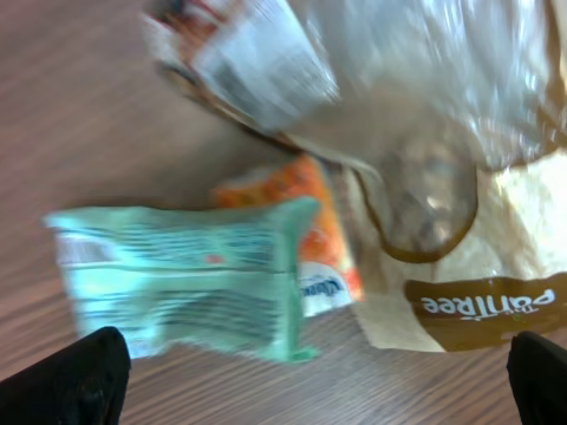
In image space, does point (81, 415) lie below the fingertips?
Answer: Yes.
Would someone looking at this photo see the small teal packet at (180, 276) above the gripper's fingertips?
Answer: Yes.
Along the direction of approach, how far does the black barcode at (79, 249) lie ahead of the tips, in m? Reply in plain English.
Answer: Projected onto the approach axis, the distance from the fingertips to the black barcode at (79, 249) comes to 0.083 meters.
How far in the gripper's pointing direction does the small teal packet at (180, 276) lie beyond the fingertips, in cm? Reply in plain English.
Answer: For the fingertips to be even with the small teal packet at (180, 276), the arm must advance 8.3 centimeters.
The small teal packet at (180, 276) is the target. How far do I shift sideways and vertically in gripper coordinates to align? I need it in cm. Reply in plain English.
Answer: In the gripper frame, pointing the fingers straight at the small teal packet at (180, 276) calls for a shift of 7.2 centimeters left and 3.5 centimeters down.
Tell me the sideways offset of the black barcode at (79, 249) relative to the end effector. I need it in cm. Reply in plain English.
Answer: The side-to-side move that centers the gripper on the black barcode at (79, 249) is 11.7 centimeters left.
